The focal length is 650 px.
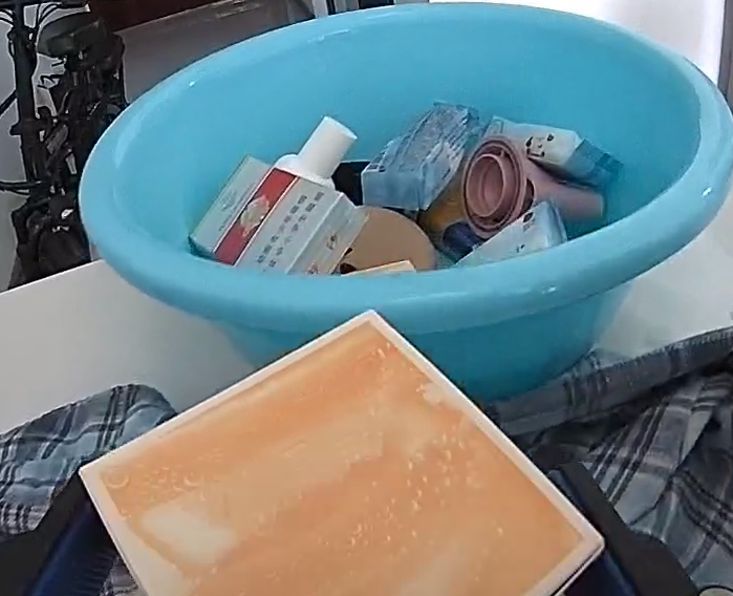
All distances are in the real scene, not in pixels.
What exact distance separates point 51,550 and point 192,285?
4.84 inches

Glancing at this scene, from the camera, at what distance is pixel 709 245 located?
0.36 m

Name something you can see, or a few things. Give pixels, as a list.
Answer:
- bicycle (39, 82)

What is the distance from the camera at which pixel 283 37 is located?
1.278 feet

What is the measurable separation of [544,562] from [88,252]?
132.2 cm

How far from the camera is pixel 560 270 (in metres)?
0.18

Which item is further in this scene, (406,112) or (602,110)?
(406,112)

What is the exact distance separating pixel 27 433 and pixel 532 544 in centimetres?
28.0

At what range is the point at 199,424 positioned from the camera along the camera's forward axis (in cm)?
9.6

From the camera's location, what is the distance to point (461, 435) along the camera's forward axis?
0.316 feet

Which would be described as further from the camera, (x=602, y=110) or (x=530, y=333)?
(x=602, y=110)

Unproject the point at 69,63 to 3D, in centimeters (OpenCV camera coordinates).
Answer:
(-77.6, -62.2, 149.1)

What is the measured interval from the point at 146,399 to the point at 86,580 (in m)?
0.20

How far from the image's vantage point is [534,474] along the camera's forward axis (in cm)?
9.2

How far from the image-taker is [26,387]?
344mm

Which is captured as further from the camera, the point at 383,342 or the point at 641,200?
the point at 641,200

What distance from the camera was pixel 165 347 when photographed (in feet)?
1.17

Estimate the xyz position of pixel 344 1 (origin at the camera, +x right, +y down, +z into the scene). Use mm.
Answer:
(-87, -1334, 2688)
